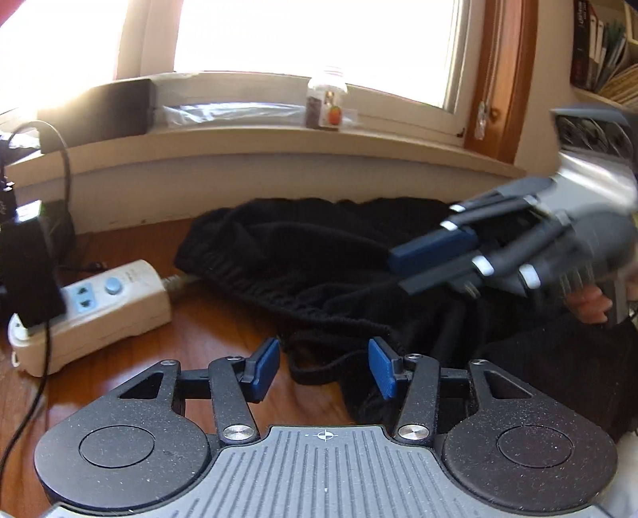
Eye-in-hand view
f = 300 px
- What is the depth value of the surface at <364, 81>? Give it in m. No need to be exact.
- Roughly 0.46 metres from the viewpoint.
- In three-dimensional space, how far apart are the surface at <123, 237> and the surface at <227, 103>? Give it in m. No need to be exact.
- My estimate is 0.20 metres.
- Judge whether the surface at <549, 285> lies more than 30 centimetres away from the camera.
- no
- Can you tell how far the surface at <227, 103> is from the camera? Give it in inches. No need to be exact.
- I'd say 12 inches.
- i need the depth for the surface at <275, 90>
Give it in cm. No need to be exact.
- It's roughly 38 centimetres from the lens.
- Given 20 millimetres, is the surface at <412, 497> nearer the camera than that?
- no
